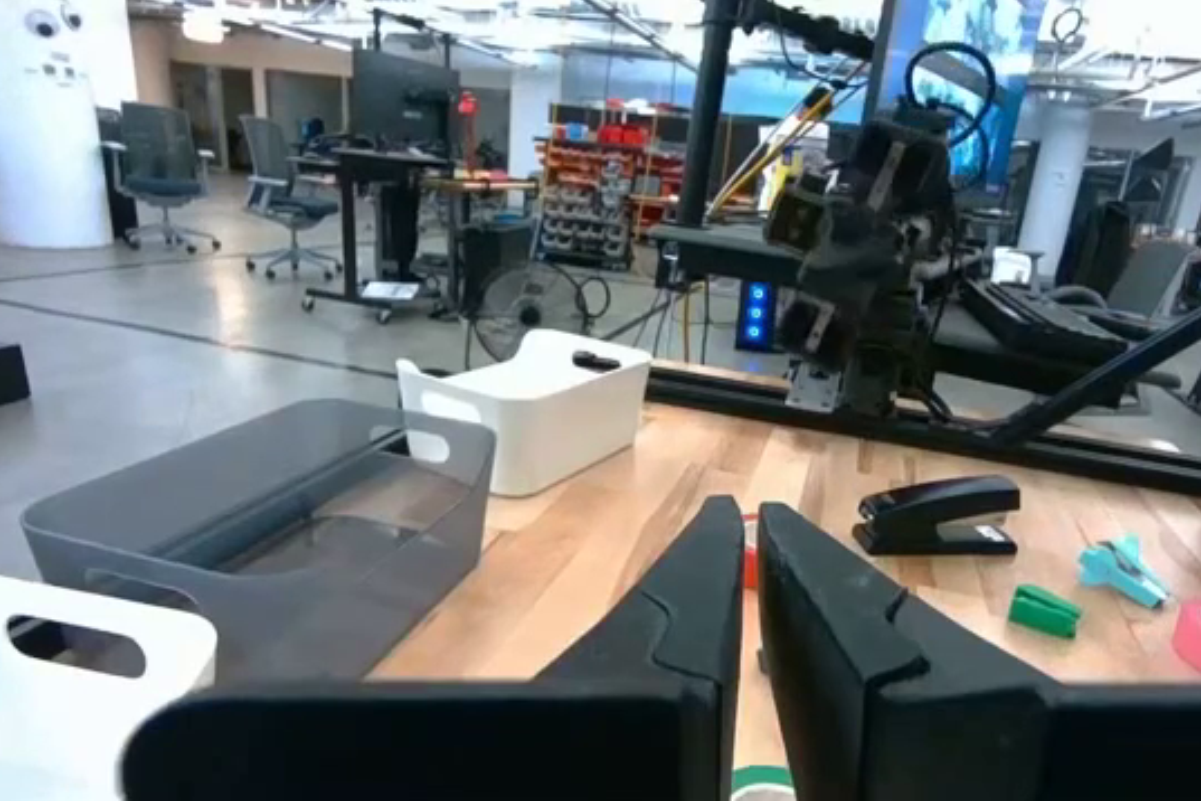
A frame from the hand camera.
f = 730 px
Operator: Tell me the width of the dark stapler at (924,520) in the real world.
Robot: Around 5.4 cm
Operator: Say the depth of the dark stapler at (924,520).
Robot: Around 52.9 cm
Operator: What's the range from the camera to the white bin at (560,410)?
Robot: Around 58.3 cm
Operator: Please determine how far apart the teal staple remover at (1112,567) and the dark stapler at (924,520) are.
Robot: Around 13.8 cm
